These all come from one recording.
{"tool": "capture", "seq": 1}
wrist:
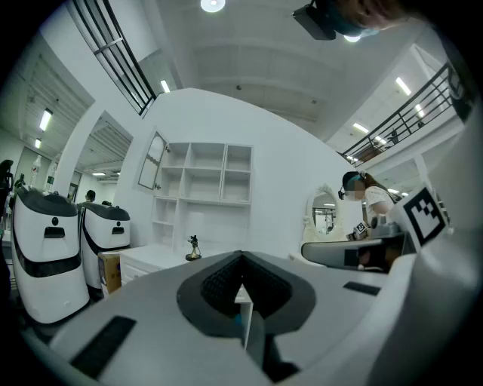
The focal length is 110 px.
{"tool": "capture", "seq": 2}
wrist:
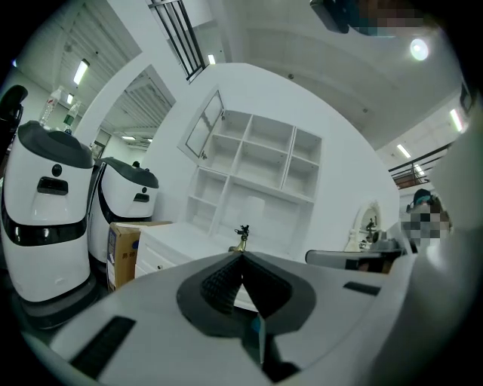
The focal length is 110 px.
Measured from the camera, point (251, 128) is 1.068 meters away.
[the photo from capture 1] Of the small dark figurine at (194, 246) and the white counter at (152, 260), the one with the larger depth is the small dark figurine.
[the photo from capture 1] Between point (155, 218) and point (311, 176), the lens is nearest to point (155, 218).
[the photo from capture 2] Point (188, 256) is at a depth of 0.459 meters.
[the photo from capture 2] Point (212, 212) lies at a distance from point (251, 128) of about 0.938 meters.
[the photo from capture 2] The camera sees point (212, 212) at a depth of 1.093 meters.
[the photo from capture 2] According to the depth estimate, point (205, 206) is 1.102 meters from the camera.
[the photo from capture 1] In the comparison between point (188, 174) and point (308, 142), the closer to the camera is point (188, 174).
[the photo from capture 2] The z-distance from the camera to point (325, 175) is 1.040 meters.
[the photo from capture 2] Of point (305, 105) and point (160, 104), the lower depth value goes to point (305, 105).
